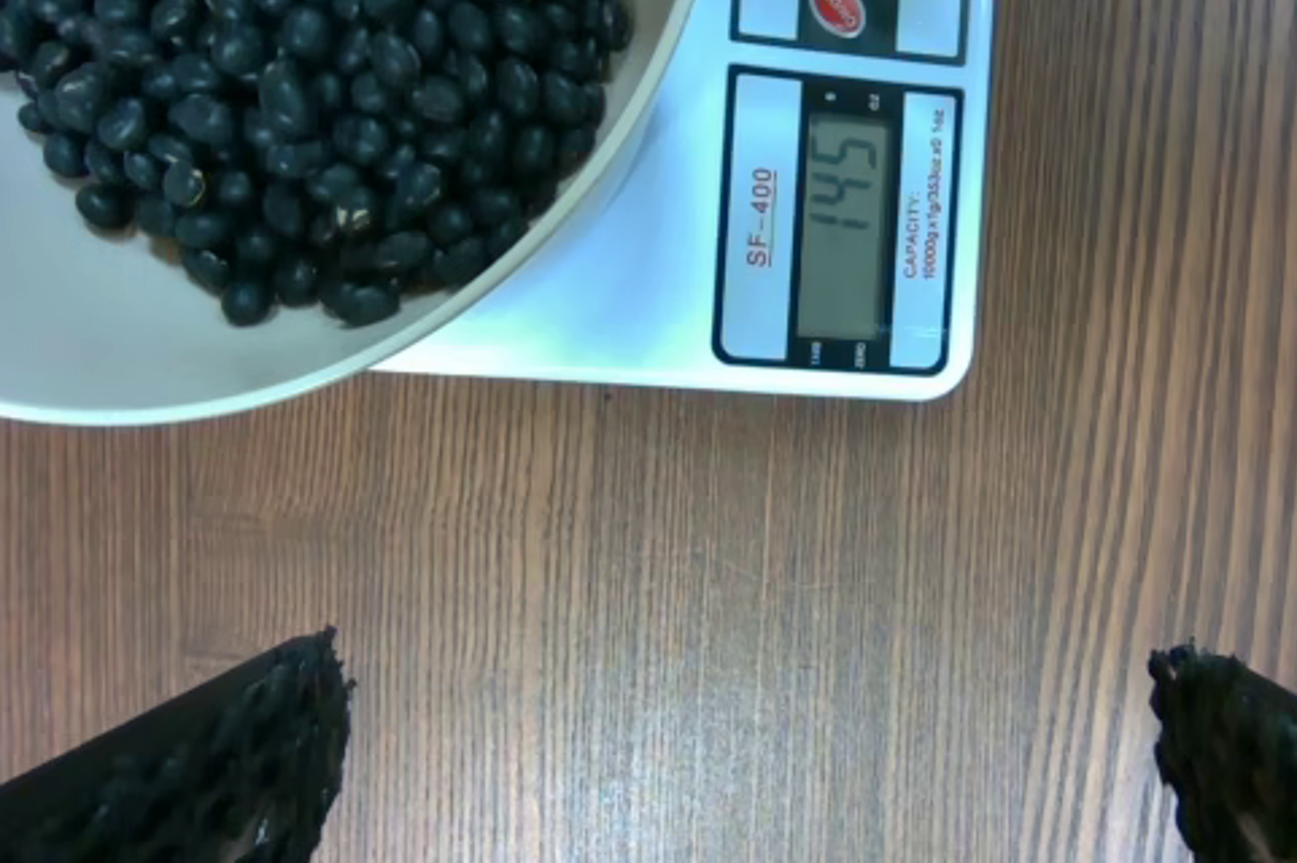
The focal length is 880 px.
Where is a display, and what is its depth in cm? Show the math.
Position in the image: (839, 311)
Edge pixels: (838, 337), (849, 116)
Span in pixels = √((849 − 838)² + (337 − 116)²) = 221 px
Physical span ≈ 5.1 cm
Distance = focal length × physical span ÷ span in pixels = 880 × 5.1 ÷ 221 = 20.3 cm
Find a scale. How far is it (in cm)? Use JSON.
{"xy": [767, 273], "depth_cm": 19.9}
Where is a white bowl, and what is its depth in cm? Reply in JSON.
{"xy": [66, 333], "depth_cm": 14.6}
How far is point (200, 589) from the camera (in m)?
0.217
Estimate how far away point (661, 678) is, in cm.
22.1
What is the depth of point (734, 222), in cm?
19.8
